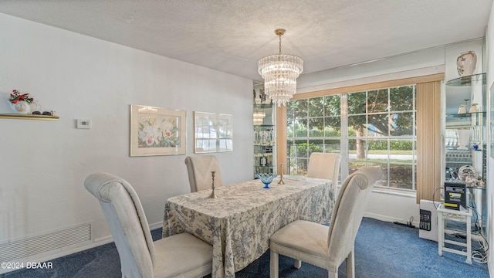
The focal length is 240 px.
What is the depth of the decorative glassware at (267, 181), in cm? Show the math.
Edge pixels: (255, 175), (276, 175)
Physical size ≈ 22.4 cm
Size in pixels = 276 - 255 = 21 px
Depth = focal length × physical size / size in pixels = 240 × 22.4 / 21 = 256.0 cm
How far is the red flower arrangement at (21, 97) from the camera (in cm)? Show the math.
Edge pixels: (8, 98), (33, 98)
Physical size ≈ 23.8 cm
Size in pixels = 33 - 8 = 25 px
Depth = focal length × physical size / size in pixels = 240 × 23.8 / 25 = 228.5 cm
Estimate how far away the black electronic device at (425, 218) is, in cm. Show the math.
Edge pixels: (425, 210), (425, 230)
Physical size ≈ 25.4 cm
Size in pixels = 230 - 210 = 20 px
Depth = focal length × physical size / size in pixels = 240 × 25.4 / 20 = 304.8 cm
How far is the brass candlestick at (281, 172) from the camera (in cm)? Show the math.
Edge pixels: (281, 163), (281, 184)
Physical size ≈ 25.0 cm
Size in pixels = 184 - 163 = 21 px
Depth = focal length × physical size / size in pixels = 240 × 25.0 / 21 = 285.7 cm
